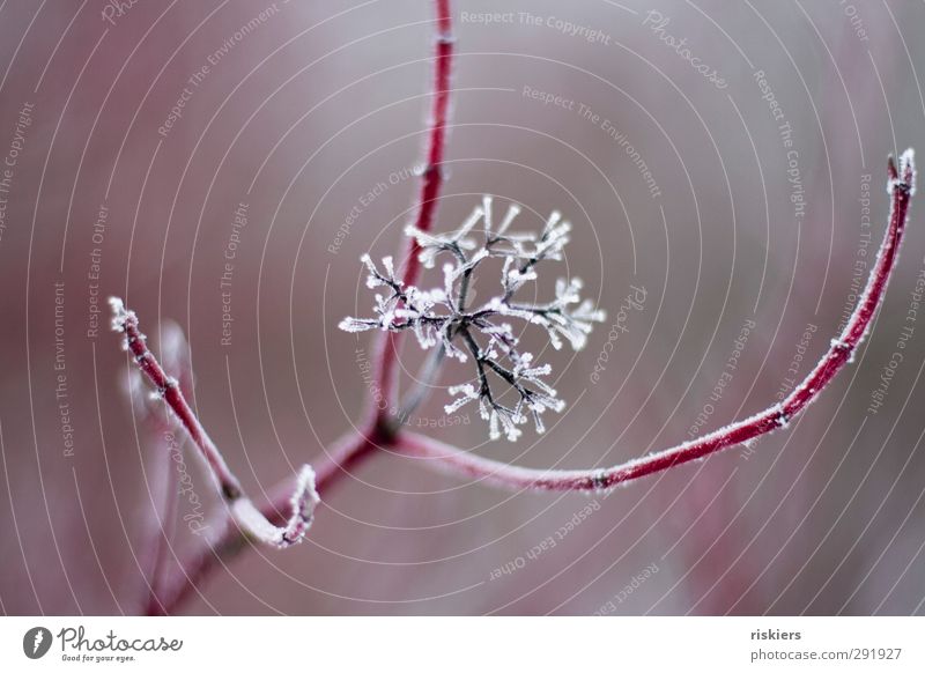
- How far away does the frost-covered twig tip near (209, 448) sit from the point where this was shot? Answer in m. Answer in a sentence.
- It's 0.184 m away.
